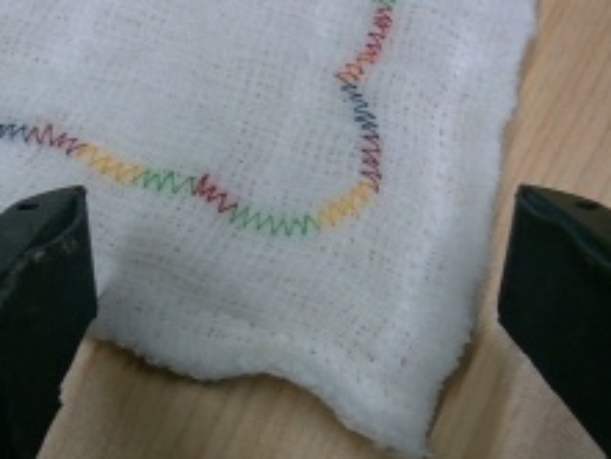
What depth does the camera see the cloth near column 158, row 34 at, in mm?
131 mm

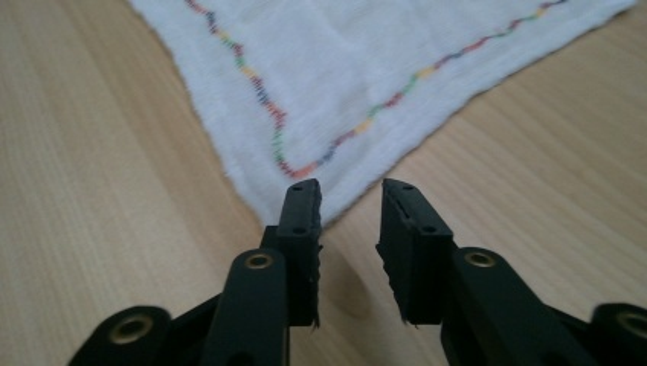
What depth does the camera see point column 417, row 124 at, in mm?
161 mm

